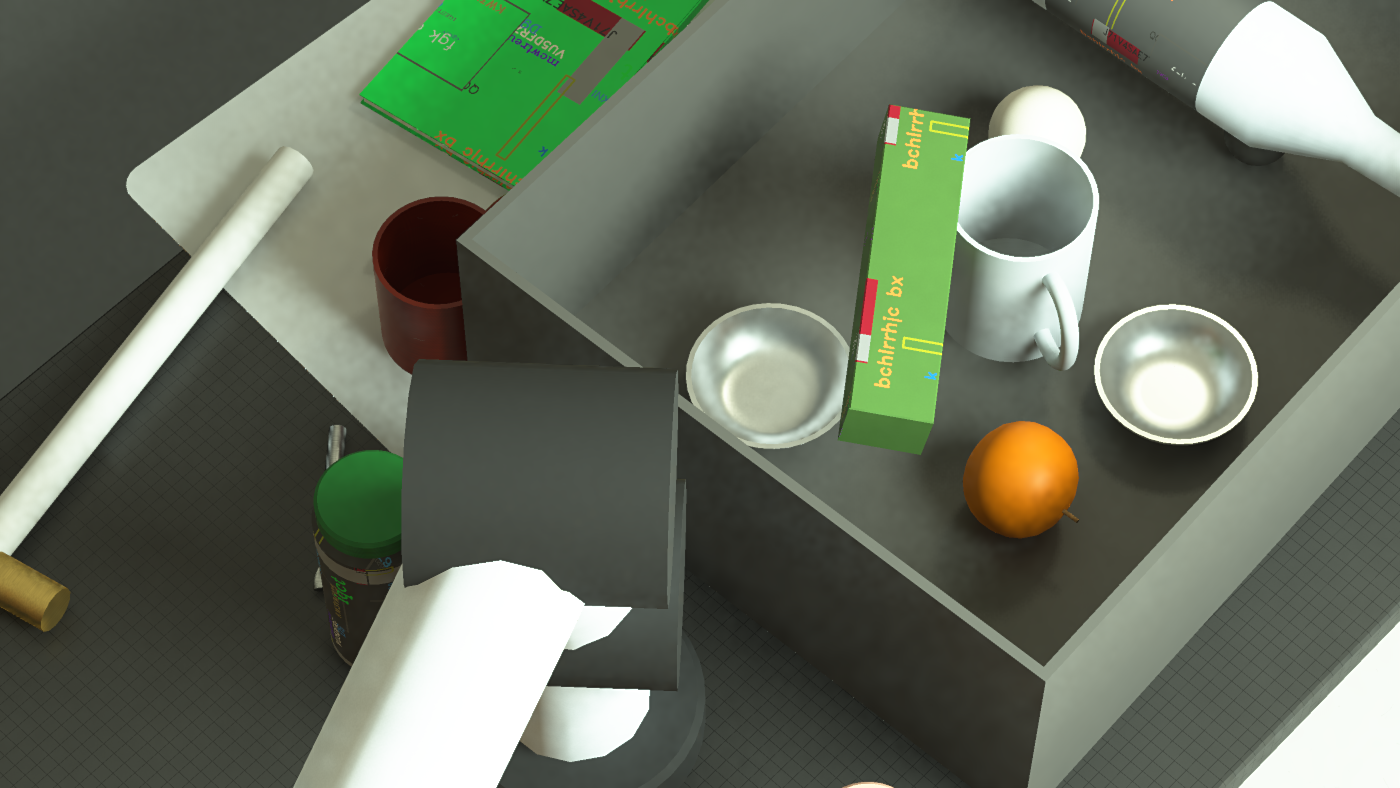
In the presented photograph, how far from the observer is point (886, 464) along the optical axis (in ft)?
7.24

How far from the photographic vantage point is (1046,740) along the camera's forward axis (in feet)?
6.65

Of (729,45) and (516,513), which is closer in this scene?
(516,513)

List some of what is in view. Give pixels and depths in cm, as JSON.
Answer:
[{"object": "mug", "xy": [1022, 219], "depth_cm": 226.4}, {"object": "box", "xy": [904, 280], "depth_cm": 210.1}]

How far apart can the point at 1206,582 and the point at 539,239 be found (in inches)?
16.10

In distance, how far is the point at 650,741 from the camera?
82.06 inches

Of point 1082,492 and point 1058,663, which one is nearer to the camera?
point 1058,663

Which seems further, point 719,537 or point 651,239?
point 651,239

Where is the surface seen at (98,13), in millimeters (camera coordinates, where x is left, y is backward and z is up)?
(396, -2577, 250)

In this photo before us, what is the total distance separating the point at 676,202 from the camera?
2.28 meters

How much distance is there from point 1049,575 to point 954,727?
0.14 m

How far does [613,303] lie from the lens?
226.3 cm

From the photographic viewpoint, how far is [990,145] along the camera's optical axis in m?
2.19

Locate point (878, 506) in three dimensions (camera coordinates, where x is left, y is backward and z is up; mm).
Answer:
(-100, -2194, -63)

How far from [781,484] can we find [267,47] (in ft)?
2.90

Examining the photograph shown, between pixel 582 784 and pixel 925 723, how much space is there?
0.19 meters

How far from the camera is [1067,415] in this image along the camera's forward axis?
2225mm

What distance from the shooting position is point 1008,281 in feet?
7.12
